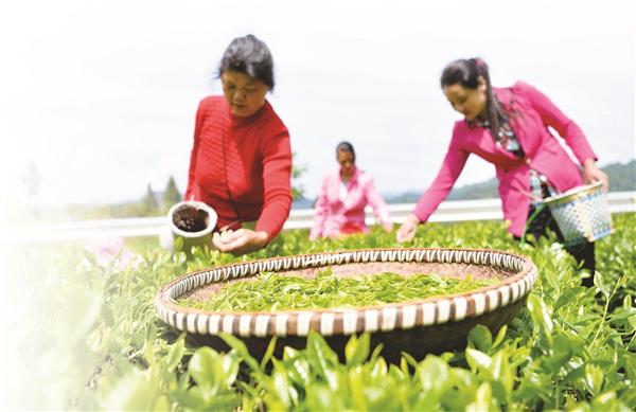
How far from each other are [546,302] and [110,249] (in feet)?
7.93

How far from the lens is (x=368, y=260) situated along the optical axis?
1.51 metres

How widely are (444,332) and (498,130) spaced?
266 centimetres

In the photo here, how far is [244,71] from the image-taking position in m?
2.40

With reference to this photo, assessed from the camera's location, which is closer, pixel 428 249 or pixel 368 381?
pixel 368 381

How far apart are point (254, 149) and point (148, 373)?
1.86 m

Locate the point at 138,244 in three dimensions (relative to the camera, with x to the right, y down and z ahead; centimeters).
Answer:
(-68, 14, 176)

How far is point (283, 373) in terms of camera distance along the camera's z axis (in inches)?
27.2

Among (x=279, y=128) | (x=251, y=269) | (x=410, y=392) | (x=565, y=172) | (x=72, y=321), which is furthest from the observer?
(x=565, y=172)

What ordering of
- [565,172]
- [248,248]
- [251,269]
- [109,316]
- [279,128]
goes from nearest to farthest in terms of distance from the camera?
1. [109,316]
2. [251,269]
3. [248,248]
4. [279,128]
5. [565,172]

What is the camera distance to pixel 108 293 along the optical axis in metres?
1.42

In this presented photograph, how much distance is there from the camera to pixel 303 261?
4.81 feet

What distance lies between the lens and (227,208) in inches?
110

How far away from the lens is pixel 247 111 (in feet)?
8.22

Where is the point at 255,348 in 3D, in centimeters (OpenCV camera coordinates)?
(-10, 23, 75)

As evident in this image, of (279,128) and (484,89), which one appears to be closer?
(279,128)

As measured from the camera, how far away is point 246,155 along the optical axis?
2.54m

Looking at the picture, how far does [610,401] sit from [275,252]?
2.02 m

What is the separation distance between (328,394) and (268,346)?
0.20 m

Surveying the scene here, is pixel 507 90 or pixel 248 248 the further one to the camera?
pixel 507 90

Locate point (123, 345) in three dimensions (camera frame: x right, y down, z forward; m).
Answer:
(-0.39, 0.28, 0.93)

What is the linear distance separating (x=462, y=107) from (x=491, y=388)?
281 centimetres

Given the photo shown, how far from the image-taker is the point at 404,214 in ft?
28.0
